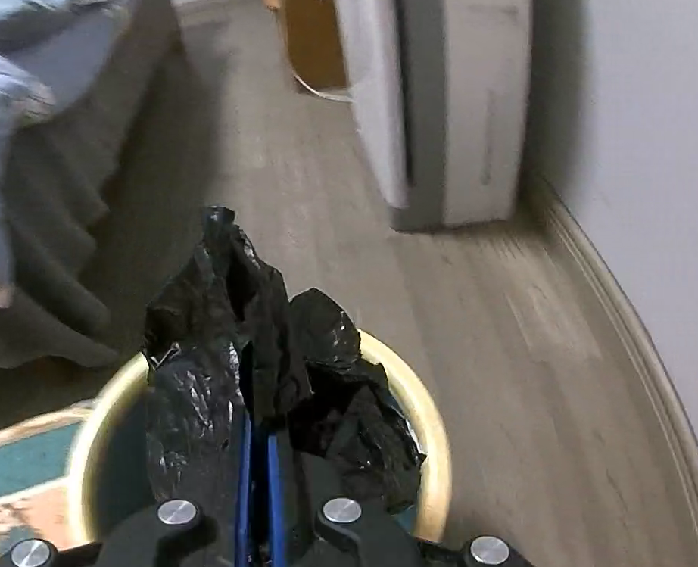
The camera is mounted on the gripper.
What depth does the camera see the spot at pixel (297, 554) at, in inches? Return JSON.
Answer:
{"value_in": 2.7}
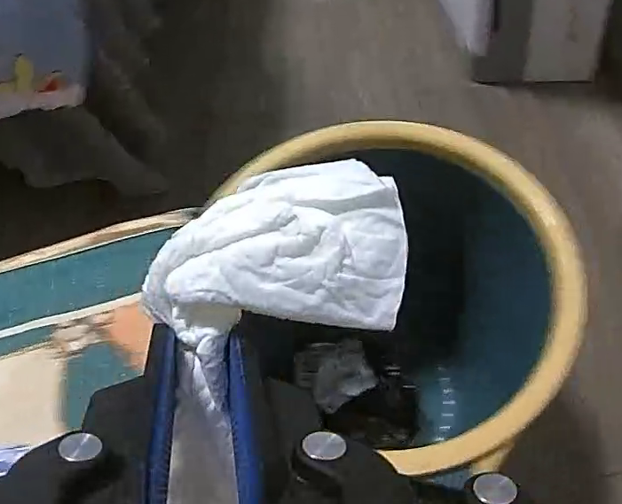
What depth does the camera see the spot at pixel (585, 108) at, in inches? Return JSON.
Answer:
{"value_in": 30.4}
